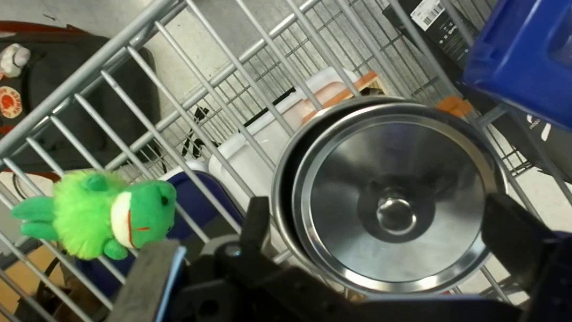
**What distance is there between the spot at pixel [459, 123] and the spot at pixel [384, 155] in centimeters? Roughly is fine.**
4

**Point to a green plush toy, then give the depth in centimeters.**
[93, 215], 21 cm

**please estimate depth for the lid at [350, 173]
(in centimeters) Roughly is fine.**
19

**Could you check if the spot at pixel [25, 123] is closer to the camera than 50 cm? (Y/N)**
Y

